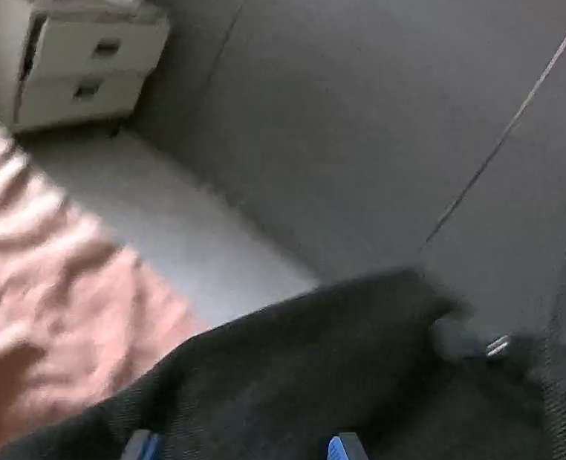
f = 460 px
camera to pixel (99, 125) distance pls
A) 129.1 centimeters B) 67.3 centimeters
A)
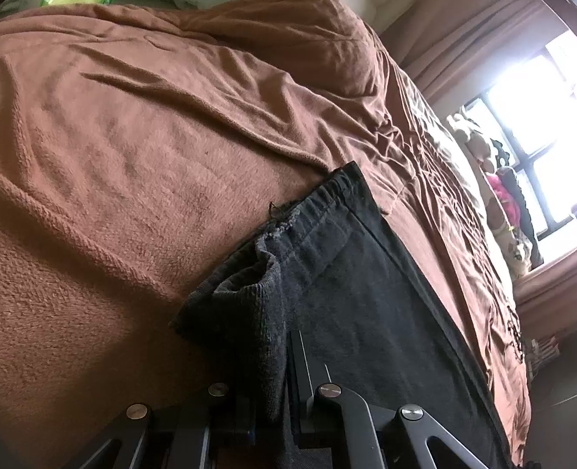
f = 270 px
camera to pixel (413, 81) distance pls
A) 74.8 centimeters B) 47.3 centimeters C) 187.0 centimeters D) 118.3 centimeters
D)
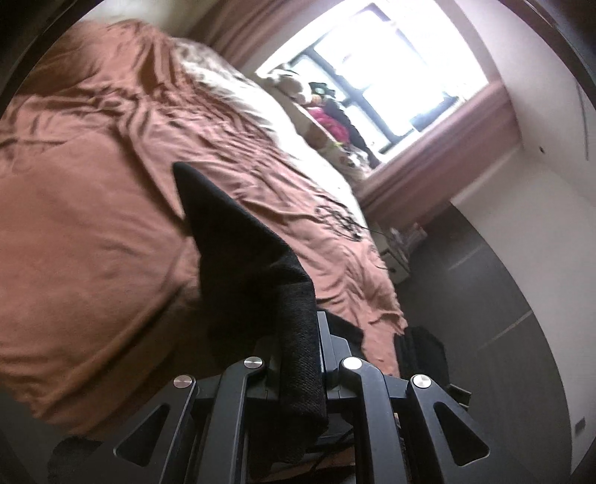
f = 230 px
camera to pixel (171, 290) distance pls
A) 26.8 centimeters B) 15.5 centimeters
A)
